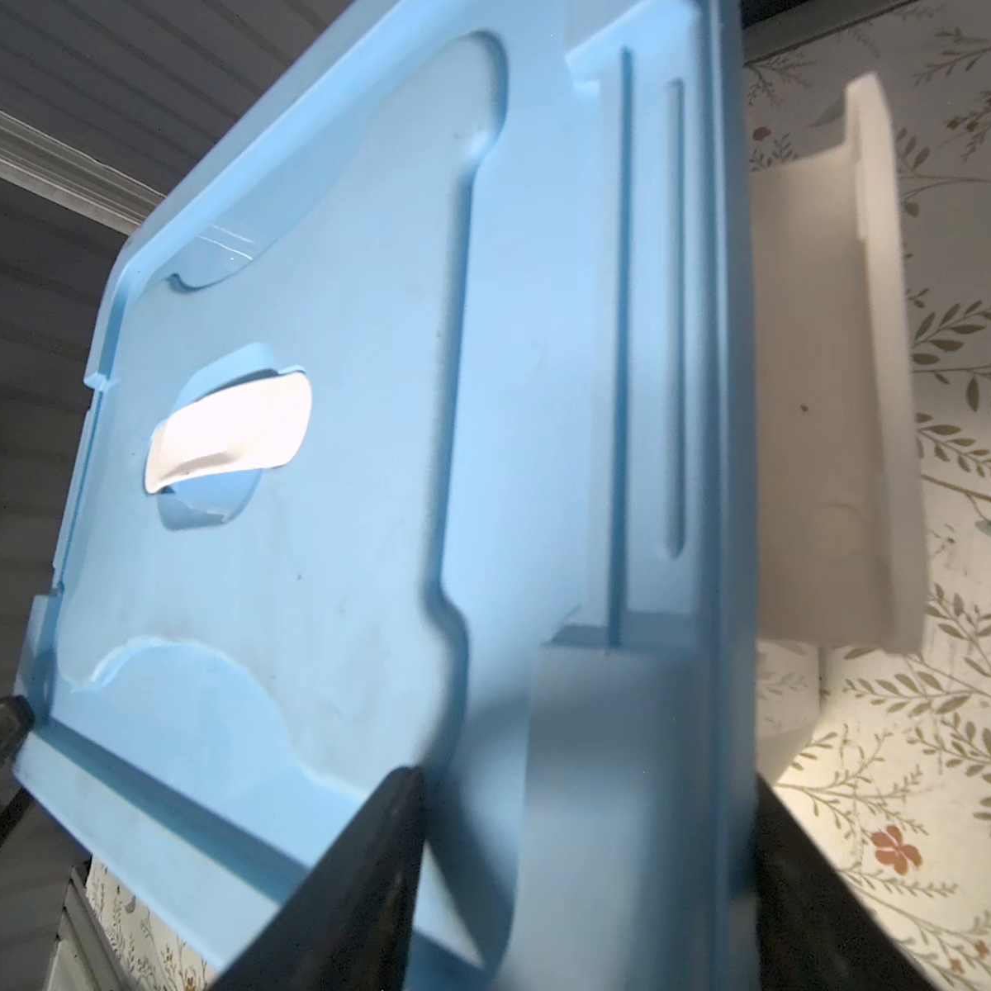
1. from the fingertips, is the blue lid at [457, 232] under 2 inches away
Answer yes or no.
no
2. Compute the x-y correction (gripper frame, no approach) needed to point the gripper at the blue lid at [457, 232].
0.9 inches to the left and 3.1 inches up
